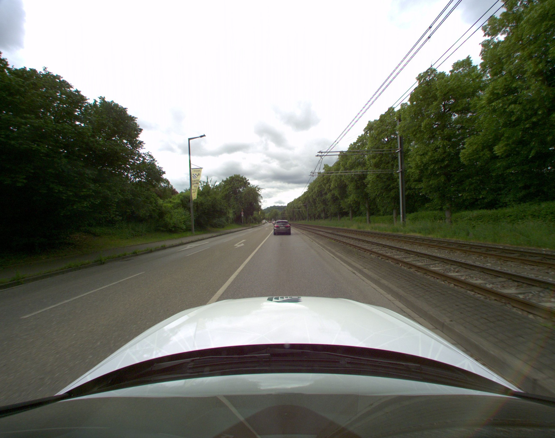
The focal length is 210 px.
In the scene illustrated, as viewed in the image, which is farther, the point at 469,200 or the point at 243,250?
the point at 469,200

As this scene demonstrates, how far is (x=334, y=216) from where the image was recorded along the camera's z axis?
5889 cm

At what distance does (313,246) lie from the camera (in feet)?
38.5

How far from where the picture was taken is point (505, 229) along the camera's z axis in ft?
32.8

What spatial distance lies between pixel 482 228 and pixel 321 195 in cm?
4555

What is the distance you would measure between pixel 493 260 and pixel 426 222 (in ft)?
35.3

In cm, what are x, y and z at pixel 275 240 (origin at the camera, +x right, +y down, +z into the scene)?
(-48, 167, 1577)

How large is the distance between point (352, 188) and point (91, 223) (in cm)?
3138

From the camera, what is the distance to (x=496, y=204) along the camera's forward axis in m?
15.0

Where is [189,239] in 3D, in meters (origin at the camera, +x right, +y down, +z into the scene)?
(-8.26, 1.94, 18.70)

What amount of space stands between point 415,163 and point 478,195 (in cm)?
490

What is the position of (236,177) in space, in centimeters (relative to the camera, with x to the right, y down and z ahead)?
(-1320, -1178, 6124)

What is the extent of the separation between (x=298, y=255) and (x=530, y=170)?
1409 centimetres

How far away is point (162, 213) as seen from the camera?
20.1 meters

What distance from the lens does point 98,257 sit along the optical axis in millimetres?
8593

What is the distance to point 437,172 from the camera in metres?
18.7

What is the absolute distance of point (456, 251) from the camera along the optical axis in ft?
28.5

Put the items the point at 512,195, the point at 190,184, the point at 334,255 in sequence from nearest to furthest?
the point at 334,255, the point at 512,195, the point at 190,184

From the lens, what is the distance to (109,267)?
7.86m

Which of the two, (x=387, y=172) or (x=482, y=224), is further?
(x=387, y=172)

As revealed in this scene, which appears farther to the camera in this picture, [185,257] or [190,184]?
[190,184]

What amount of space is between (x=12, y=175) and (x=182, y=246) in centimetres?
803

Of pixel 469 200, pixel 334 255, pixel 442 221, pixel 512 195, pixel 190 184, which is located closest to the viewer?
pixel 334 255
